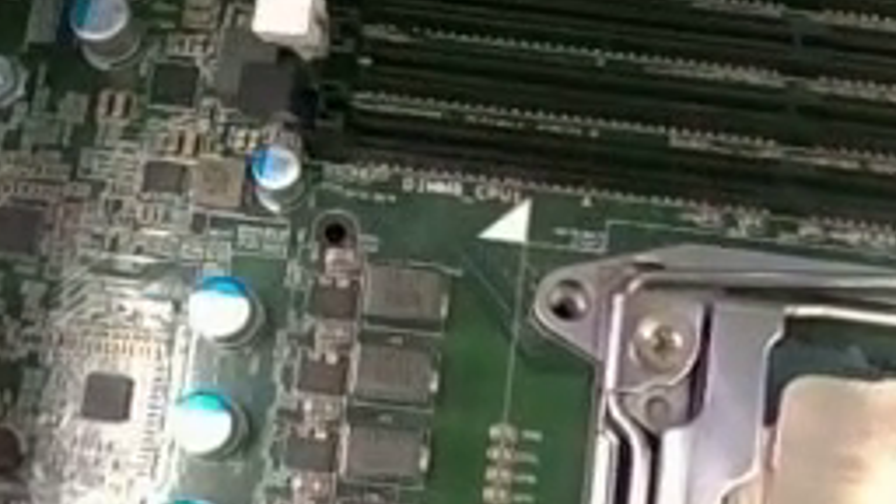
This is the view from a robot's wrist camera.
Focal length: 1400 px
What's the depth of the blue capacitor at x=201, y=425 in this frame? 17.3 cm.
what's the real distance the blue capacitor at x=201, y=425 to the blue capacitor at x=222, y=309 1.5 cm.
